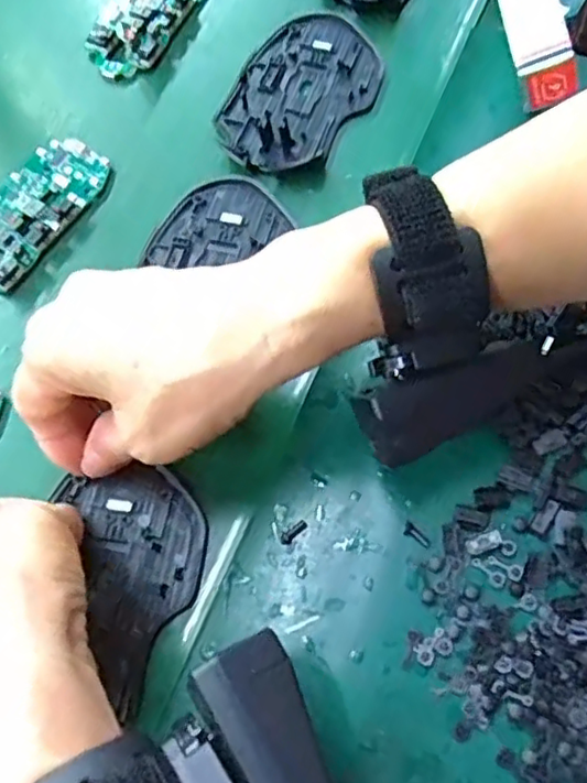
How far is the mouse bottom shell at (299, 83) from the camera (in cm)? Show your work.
Endpoints: (356, 27), (235, 161)
Actual span ≈ 9.8 cm
Span in the image = √((356 − 235)² + (161 − 27)²) = 181 px
Focal length ≈ 690 px
Distance from the camera = focal length × actual span ÷ span in the image = 690 × 9.8 ÷ 181 = 37.4 cm
